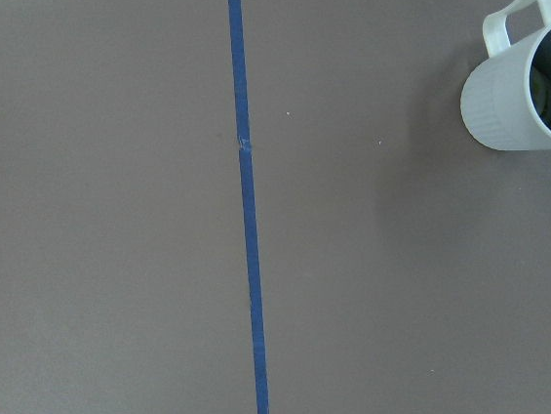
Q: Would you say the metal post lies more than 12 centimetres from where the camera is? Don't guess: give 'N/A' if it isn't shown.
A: N/A
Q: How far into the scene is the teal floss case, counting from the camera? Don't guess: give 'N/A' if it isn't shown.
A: N/A
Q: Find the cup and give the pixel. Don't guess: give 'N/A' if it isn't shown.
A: (523, 81)
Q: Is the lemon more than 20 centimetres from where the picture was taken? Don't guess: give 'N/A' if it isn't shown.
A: N/A
